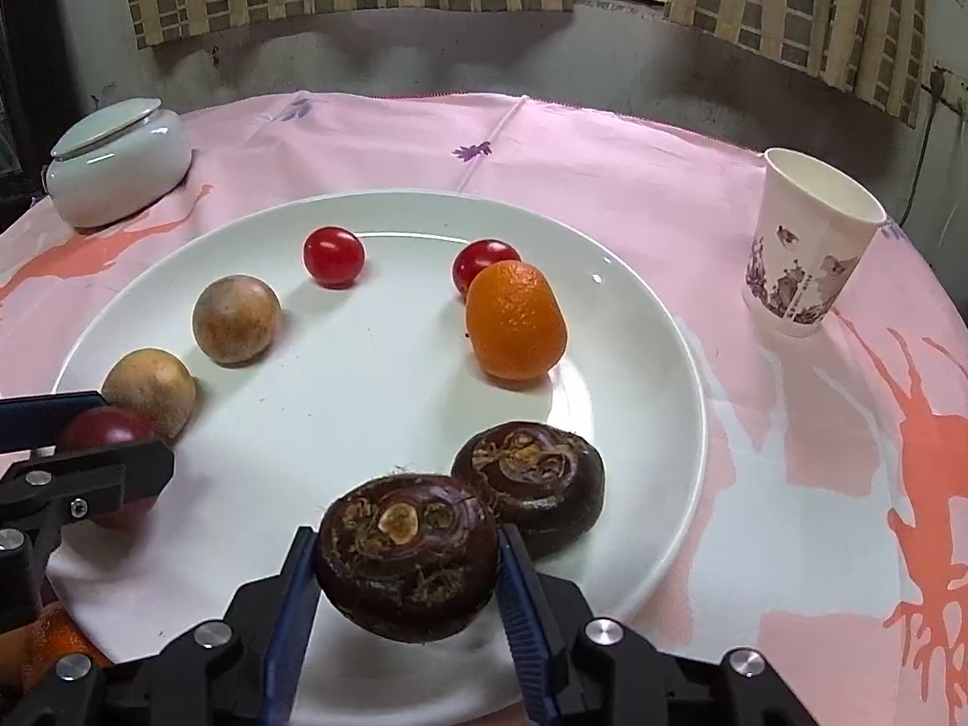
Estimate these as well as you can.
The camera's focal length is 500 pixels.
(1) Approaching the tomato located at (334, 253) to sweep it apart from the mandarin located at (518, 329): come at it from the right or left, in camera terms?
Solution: right
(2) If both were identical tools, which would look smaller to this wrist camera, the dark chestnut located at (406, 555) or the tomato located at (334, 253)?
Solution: the tomato
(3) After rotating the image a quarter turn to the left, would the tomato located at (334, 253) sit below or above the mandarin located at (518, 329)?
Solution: below
